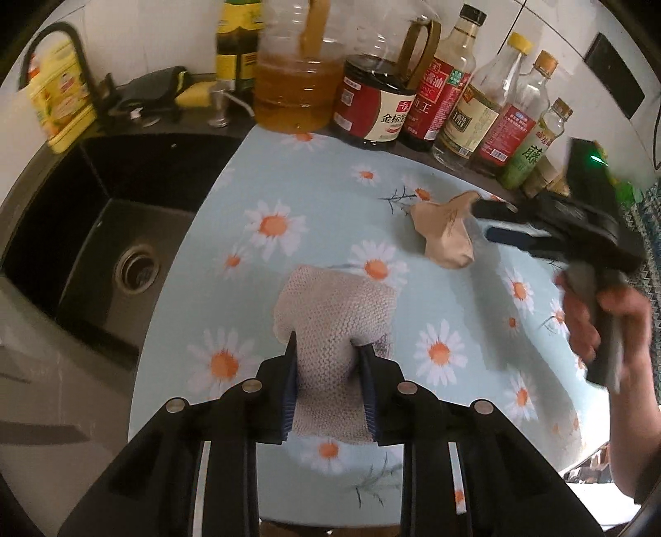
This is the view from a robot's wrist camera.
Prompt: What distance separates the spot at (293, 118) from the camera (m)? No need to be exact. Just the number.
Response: 0.29

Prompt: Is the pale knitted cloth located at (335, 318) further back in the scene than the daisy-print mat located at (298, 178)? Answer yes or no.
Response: no

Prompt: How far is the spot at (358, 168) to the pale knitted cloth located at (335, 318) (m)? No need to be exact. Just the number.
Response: 0.24

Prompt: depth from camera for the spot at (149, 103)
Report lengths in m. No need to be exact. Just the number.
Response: 0.28

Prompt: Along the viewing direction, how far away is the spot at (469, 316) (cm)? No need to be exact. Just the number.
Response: 23

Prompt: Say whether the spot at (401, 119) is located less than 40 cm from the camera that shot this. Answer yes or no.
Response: yes

